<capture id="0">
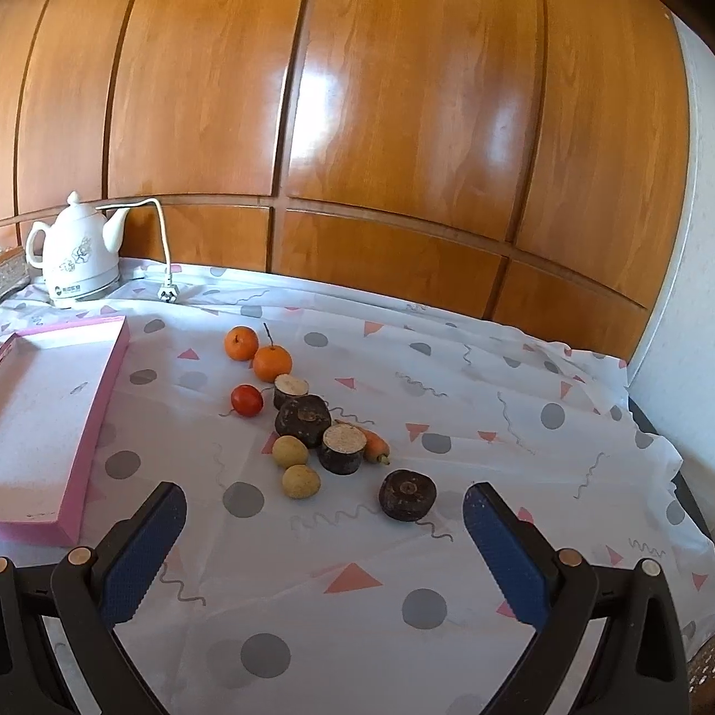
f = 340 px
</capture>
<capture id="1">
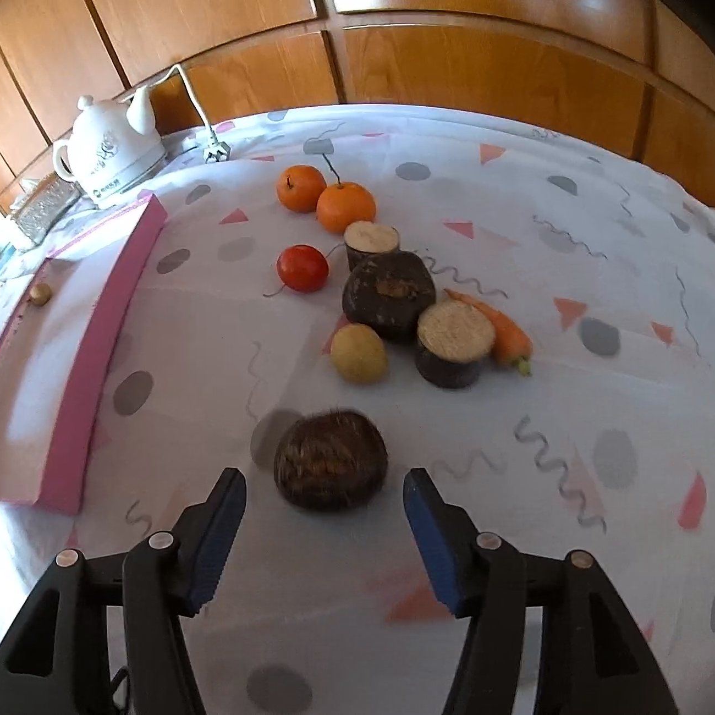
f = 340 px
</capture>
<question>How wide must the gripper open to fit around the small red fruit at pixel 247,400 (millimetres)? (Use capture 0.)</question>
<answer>~31 millimetres</answer>
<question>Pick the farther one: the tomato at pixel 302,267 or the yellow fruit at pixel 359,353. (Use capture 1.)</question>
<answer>The tomato</answer>
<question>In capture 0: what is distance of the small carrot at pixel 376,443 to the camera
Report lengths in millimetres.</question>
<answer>~274 millimetres</answer>
